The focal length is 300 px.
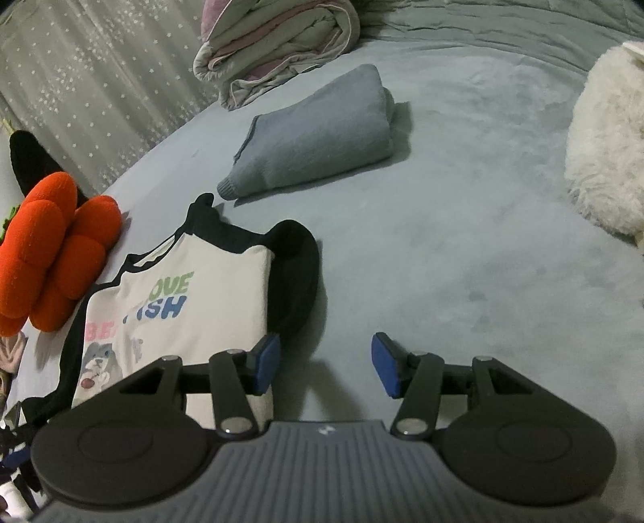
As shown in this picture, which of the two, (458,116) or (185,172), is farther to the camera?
(185,172)

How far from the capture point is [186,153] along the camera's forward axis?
25.96 inches

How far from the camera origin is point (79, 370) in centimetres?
24.9

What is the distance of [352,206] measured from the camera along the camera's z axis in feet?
0.785

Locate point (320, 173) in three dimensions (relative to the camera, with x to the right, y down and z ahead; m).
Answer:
(-0.006, -0.088, 0.275)

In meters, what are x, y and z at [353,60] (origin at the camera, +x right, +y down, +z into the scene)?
(0.061, -0.470, 0.566)

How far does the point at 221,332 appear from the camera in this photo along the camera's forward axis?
170 millimetres

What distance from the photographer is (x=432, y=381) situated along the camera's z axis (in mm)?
76

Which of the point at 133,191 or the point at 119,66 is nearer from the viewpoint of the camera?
the point at 133,191

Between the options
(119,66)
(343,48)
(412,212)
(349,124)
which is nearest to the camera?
(412,212)

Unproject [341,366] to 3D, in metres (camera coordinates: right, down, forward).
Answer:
(0.008, 0.054, 0.157)

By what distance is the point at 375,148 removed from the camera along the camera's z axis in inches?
9.69

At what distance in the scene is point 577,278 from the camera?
0.121 m

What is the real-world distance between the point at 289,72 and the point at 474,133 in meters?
0.662

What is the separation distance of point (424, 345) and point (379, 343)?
0.041 metres

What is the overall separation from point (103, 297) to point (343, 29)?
2.653 feet

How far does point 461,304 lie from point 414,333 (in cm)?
3.0

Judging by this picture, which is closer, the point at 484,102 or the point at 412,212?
the point at 412,212

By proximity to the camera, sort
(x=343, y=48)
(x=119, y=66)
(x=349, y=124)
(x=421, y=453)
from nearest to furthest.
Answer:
(x=421, y=453), (x=349, y=124), (x=343, y=48), (x=119, y=66)

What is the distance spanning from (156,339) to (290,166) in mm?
197

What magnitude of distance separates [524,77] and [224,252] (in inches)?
14.79

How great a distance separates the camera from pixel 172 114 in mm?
1714

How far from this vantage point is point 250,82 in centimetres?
69.3
